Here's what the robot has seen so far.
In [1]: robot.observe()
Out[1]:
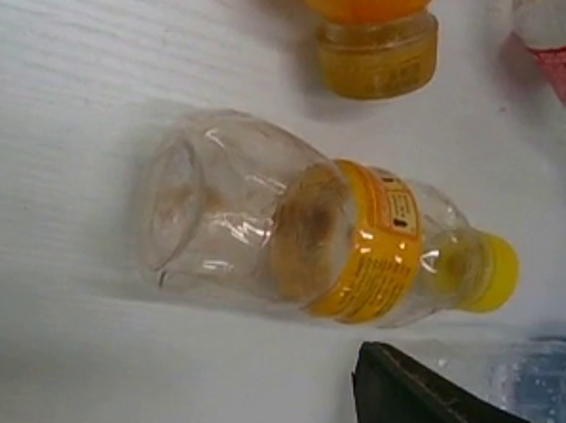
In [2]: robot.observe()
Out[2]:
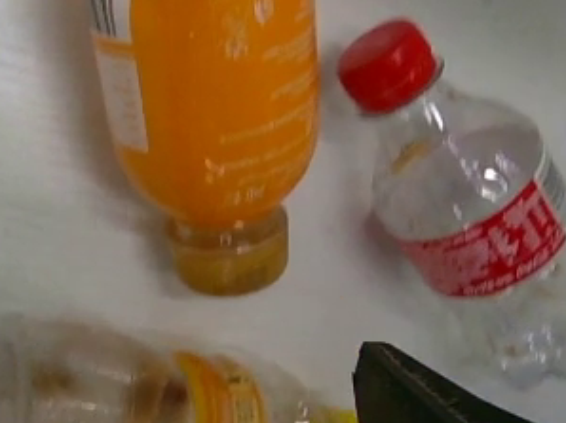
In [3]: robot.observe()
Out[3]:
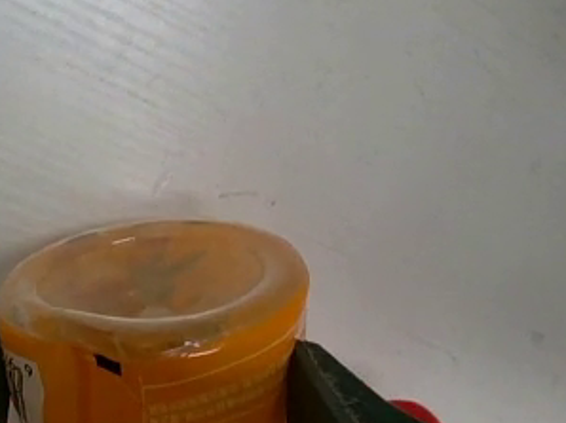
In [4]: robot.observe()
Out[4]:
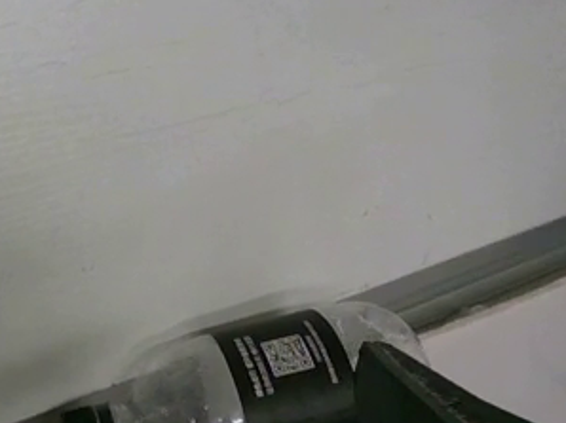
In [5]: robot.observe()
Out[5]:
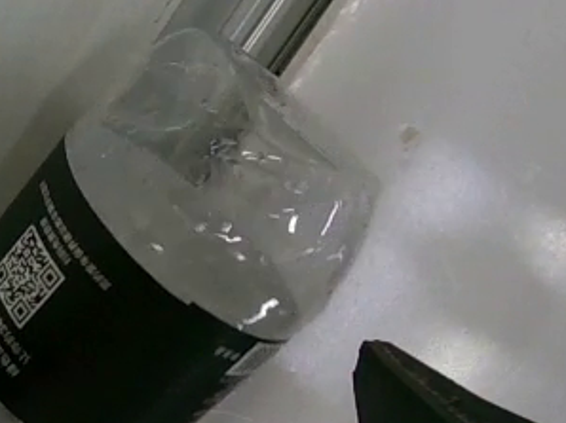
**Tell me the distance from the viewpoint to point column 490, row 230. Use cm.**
Around 26 cm

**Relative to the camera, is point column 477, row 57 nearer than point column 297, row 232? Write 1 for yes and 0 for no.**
0

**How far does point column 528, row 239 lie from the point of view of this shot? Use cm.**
Around 27 cm

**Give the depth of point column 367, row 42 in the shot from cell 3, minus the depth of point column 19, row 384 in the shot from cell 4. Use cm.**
-5 cm

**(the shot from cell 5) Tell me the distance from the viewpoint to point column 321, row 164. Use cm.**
Around 13 cm

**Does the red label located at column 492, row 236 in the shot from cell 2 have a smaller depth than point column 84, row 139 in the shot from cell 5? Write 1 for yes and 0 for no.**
0

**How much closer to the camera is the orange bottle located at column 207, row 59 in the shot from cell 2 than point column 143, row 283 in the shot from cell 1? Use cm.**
8 cm

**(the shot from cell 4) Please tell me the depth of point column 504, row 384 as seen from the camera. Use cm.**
Around 41 cm

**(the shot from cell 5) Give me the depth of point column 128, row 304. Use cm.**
Around 13 cm

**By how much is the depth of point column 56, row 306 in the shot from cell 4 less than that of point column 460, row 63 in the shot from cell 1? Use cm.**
6 cm

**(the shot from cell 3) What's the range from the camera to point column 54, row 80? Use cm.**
Around 17 cm

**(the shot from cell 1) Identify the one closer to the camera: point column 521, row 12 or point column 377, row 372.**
Point column 377, row 372

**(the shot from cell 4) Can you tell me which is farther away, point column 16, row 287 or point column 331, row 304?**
Point column 331, row 304

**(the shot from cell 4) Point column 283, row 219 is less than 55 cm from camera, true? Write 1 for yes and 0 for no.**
1

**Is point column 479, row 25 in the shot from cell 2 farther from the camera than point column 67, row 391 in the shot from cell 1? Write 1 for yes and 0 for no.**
1

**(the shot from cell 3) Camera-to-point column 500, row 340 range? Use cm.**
Around 24 cm

